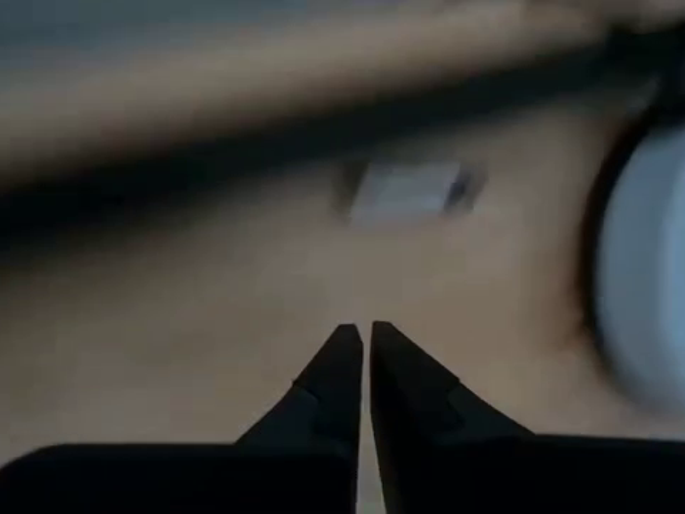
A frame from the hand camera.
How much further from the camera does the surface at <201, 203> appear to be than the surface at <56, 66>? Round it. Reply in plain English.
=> 2 cm.
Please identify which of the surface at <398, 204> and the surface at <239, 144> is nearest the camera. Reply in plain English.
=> The nearer one is the surface at <239, 144>.
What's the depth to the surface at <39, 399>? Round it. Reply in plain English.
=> Its depth is about 11 cm.
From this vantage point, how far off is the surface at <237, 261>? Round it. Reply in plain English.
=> 13 cm, roughly.
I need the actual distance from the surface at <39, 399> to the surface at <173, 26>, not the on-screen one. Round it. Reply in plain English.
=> Straight line: 10 cm.
